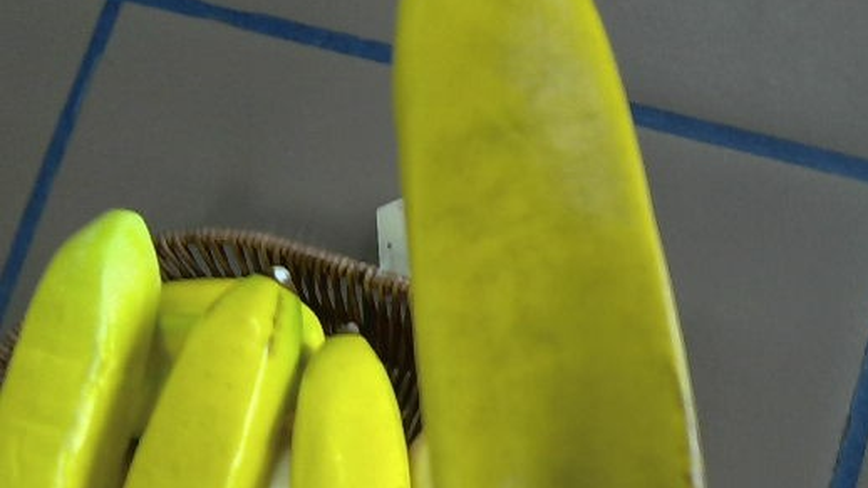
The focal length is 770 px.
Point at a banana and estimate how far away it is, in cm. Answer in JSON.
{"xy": [560, 418], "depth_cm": 10.0}
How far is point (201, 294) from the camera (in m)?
0.300
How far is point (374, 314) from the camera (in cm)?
32.5
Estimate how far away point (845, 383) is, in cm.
33.2
